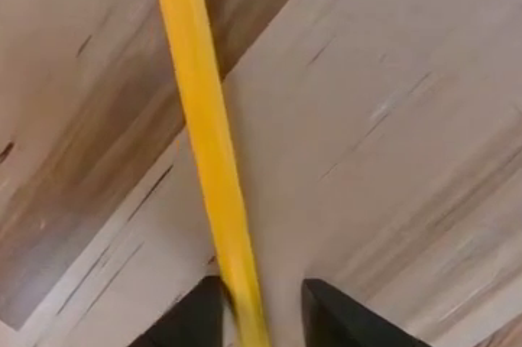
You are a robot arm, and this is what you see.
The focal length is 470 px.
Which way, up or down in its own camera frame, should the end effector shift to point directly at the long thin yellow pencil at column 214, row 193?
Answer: up
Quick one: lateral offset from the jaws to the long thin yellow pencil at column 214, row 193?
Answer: left: 1.3 cm
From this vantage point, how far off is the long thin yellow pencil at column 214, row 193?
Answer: 9.3 cm
